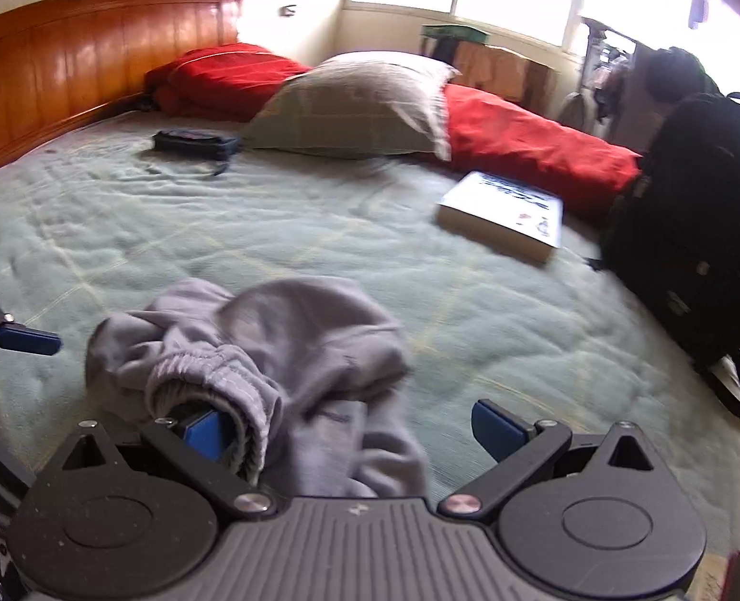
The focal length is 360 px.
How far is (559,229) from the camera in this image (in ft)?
1.877

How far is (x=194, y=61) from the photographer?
33.02 inches

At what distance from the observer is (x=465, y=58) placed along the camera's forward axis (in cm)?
142.2

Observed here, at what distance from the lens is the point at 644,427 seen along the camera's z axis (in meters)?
0.267

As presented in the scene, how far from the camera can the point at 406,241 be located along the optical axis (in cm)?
44.8

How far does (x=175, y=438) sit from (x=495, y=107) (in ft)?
3.350

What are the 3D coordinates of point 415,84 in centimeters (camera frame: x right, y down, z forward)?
(10.3, -48.1, 68.6)

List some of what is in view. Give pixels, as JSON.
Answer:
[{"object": "wooden headboard", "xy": [84, 75]}]

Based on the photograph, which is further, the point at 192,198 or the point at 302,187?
the point at 302,187

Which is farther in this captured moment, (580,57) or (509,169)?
(580,57)

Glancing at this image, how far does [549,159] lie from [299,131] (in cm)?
52.4

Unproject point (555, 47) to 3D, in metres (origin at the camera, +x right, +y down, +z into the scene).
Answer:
(1.161, -1.585, 1.575)

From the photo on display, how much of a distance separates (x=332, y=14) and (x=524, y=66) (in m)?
1.495

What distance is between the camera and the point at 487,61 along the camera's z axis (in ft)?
4.517

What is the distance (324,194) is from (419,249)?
0.183m

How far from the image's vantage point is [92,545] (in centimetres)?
3.3

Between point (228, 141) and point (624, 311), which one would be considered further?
point (228, 141)

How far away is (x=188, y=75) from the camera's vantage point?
2.666 feet
